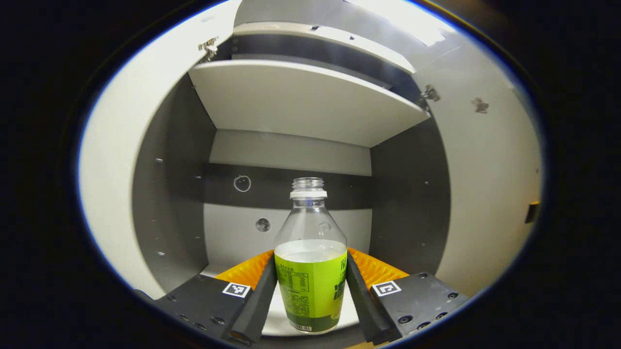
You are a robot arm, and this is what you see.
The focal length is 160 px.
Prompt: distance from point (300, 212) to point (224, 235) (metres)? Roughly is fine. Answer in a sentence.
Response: From point (300, 212) to point (224, 235) it is 0.33 meters.

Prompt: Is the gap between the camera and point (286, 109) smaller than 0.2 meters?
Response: No

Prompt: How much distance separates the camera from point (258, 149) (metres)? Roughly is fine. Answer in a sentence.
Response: Point (258, 149) lies at roughly 0.39 meters from the camera.

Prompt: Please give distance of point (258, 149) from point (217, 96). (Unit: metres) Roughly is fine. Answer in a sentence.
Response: Point (258, 149) and point (217, 96) sit about 0.20 meters from each other.

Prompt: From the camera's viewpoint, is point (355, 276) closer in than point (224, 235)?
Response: Yes

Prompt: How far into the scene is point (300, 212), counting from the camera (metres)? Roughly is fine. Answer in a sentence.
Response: Looking through the camera, point (300, 212) is about 0.12 meters away.

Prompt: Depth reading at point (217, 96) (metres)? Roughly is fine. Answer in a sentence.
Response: Point (217, 96) appears at a camera distance of 0.23 meters.

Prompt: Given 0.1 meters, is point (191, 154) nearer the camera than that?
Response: No

